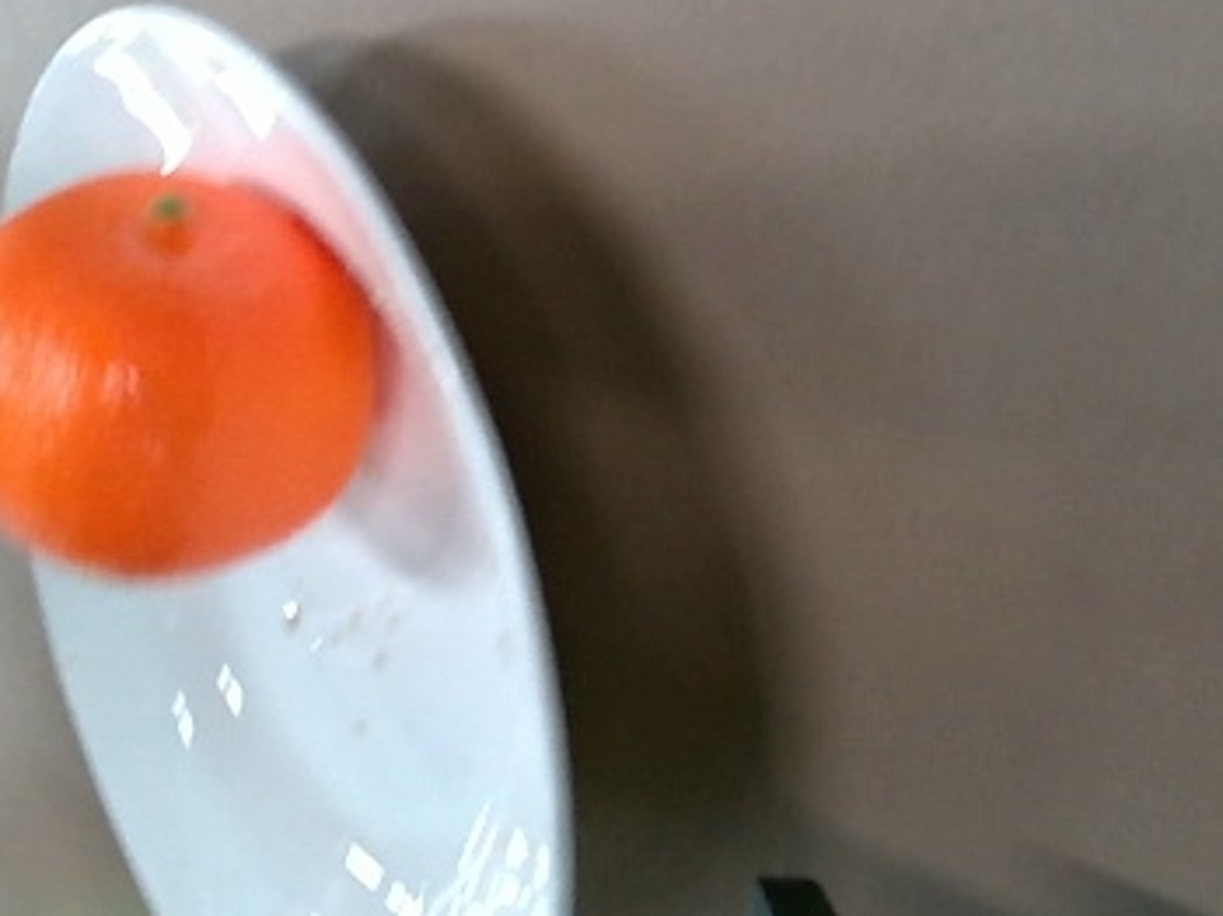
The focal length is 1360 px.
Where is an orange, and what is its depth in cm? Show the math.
Pixel: (152, 347)
Edges: (157, 176), (157, 575)
Apparent size = 575 - 176 = 399 px
Physical size ≈ 6.5 cm
Distance = focal length * physical size / apparent size = 1360 * 6.5 / 399 = 22.2 cm
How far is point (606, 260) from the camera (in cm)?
18.6
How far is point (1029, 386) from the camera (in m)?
0.137
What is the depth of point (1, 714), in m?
0.550
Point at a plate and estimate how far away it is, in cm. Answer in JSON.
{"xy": [316, 721], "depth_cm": 28.3}
